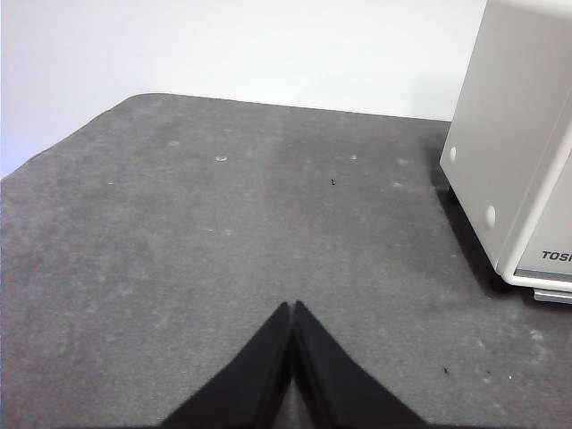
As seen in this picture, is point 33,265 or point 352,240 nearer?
point 33,265

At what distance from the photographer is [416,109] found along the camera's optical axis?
0.70 metres

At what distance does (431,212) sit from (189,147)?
1.018ft

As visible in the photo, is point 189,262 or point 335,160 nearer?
point 189,262

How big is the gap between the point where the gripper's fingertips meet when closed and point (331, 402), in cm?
5.3

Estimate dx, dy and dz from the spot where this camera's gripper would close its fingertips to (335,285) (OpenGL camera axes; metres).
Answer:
(0.033, -0.026, -0.198)

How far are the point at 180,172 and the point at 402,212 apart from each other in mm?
251

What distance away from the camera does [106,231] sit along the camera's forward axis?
35.9 centimetres

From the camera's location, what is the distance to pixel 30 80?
68.7cm

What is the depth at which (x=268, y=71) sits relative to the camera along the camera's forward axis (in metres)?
0.67

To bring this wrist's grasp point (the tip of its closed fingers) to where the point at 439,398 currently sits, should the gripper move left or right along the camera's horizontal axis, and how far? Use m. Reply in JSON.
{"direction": "right", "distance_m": 0.086}

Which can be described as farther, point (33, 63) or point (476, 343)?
point (33, 63)

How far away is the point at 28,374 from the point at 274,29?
0.57m

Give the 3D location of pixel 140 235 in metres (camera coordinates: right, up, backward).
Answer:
(-0.133, -0.018, -0.357)

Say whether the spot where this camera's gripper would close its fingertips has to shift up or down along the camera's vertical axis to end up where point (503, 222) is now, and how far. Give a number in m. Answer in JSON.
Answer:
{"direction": "up", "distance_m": 0.024}

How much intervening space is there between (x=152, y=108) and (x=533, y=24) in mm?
537

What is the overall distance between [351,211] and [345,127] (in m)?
0.26

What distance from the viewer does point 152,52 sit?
66.1 cm

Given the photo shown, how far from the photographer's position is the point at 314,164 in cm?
51.2

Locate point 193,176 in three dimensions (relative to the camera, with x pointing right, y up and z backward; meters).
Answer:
(-0.113, 0.044, -0.460)

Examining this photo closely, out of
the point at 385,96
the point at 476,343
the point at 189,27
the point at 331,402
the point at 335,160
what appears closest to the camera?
the point at 331,402

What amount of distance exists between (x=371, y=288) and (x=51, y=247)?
26.2 centimetres

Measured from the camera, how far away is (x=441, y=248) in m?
0.38

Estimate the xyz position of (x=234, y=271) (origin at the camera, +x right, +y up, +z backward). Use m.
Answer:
(-0.047, -0.045, -0.326)

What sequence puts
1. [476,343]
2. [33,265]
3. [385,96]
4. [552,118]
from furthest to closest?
[385,96] → [33,265] → [476,343] → [552,118]

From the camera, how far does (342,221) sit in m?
0.40

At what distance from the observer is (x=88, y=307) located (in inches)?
11.13
